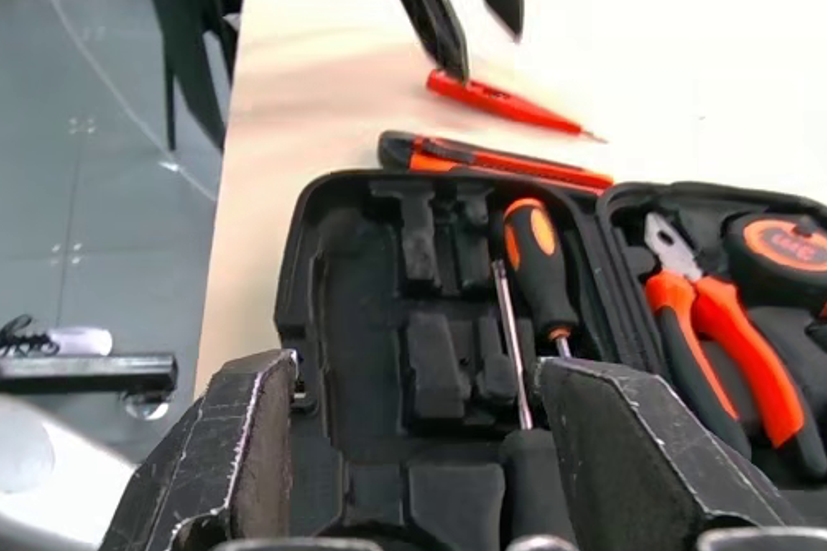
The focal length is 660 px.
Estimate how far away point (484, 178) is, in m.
0.330
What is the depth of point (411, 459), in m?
0.246
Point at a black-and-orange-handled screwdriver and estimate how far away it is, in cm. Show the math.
Position in the image: (535, 252)
Opposite edges: (519, 287), (565, 269)
Apparent size = √((565 - 519)² + (287 - 269)²) = 49 px
Physical size ≈ 2.2 cm
Depth = focal length × physical size / apparent size = 660 × 2.2 / 49 = 29.6 cm
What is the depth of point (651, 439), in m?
0.071
